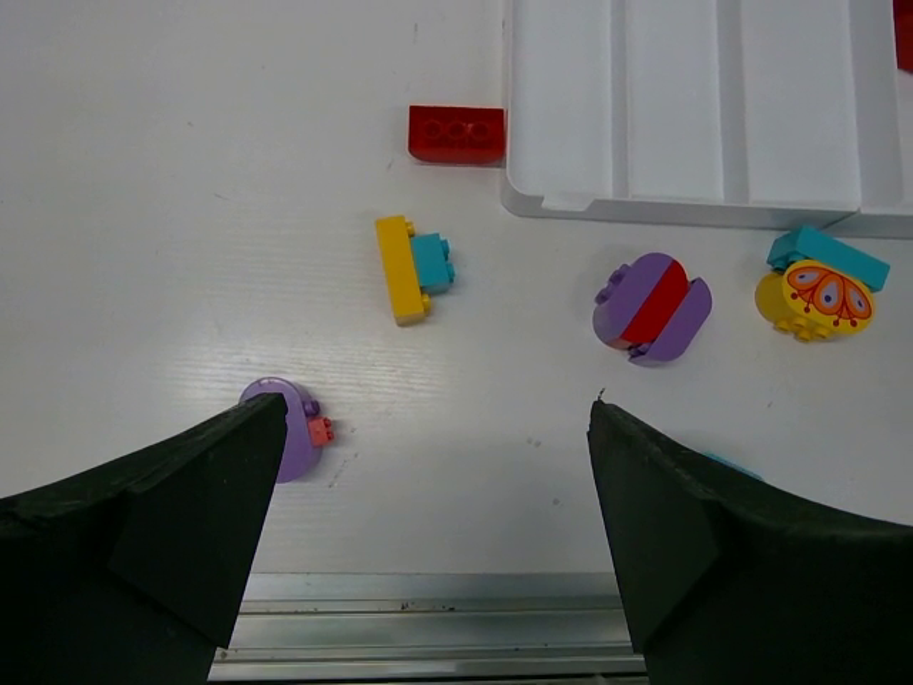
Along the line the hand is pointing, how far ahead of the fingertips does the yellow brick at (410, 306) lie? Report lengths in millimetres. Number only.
156
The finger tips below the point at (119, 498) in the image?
No
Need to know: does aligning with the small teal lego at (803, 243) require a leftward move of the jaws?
No
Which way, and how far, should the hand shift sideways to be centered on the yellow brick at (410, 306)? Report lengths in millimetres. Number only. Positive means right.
-24
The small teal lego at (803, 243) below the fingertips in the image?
No
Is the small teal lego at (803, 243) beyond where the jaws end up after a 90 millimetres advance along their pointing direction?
Yes
